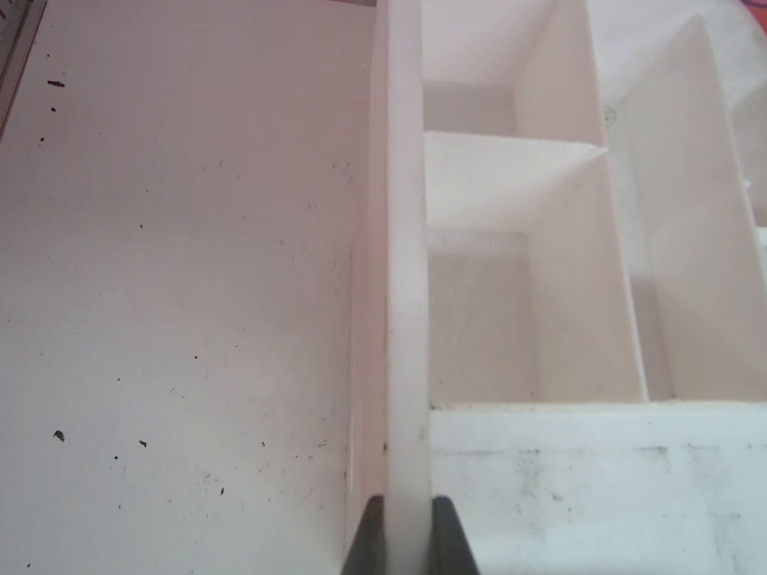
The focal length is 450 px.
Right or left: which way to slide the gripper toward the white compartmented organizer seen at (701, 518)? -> right
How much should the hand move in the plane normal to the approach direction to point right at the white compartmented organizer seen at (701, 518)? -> 95 mm to the right, 45 mm down
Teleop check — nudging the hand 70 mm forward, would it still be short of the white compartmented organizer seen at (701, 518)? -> no
